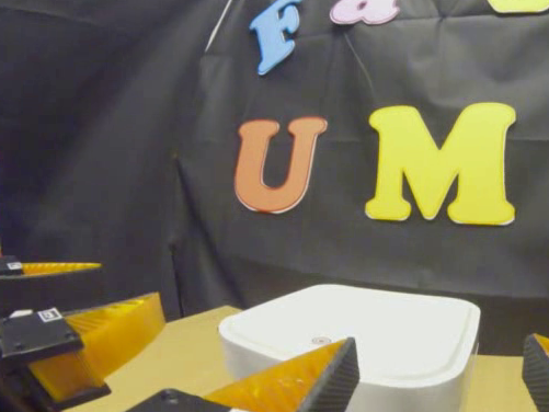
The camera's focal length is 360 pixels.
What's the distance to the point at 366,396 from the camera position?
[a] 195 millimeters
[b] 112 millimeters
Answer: [a]
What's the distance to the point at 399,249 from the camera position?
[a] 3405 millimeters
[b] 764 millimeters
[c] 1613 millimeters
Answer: [b]
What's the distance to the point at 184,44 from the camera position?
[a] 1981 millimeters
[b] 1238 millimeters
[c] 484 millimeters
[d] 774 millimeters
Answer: [b]
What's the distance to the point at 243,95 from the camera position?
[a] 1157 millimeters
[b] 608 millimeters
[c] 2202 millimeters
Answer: [a]
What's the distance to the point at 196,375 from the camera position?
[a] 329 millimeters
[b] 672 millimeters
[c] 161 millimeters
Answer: [b]
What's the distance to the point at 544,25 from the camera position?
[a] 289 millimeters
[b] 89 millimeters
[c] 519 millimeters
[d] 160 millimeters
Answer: [c]
